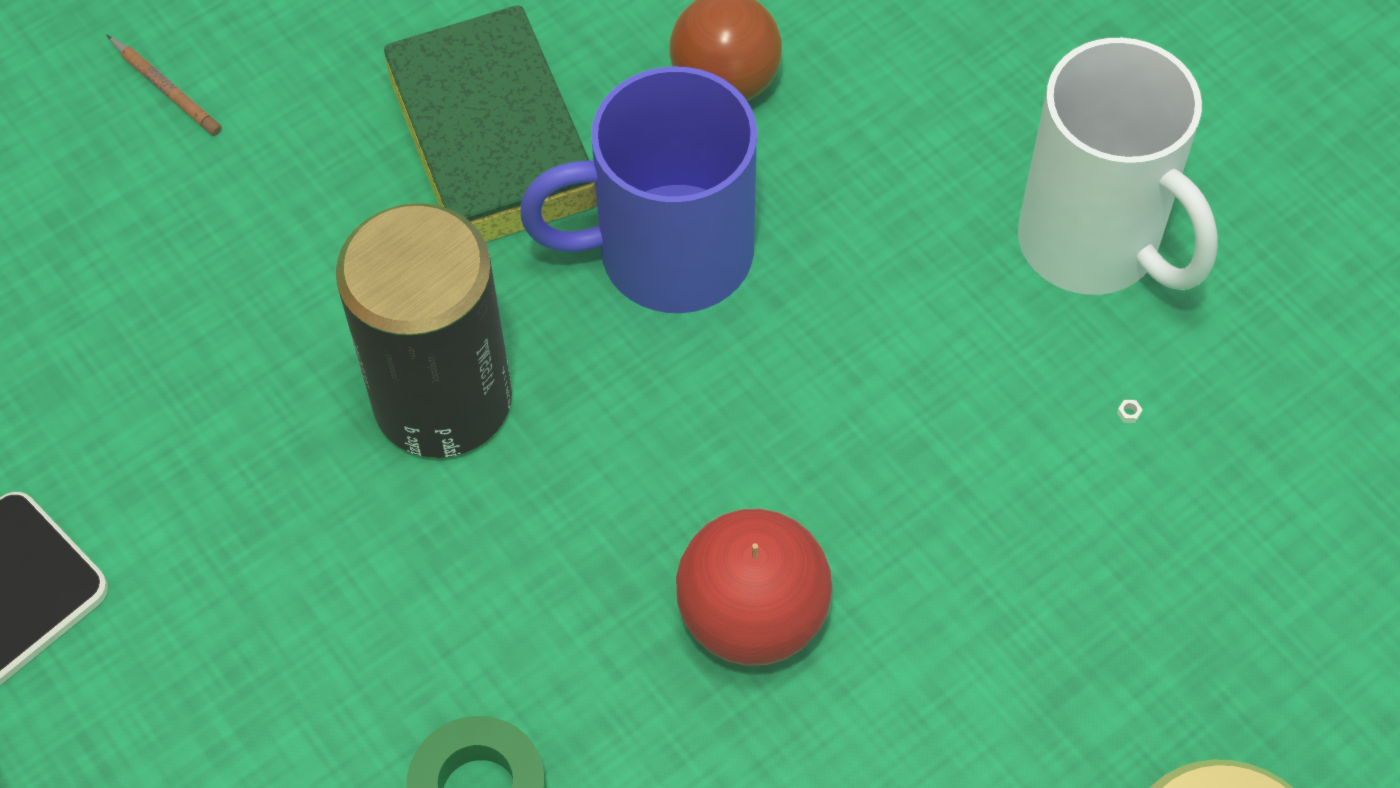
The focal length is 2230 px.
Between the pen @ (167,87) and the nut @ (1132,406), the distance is 0.510 m.
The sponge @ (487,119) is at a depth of 1.101 m.
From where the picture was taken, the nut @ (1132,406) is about 1.049 m away.
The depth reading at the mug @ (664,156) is 1.088 m.
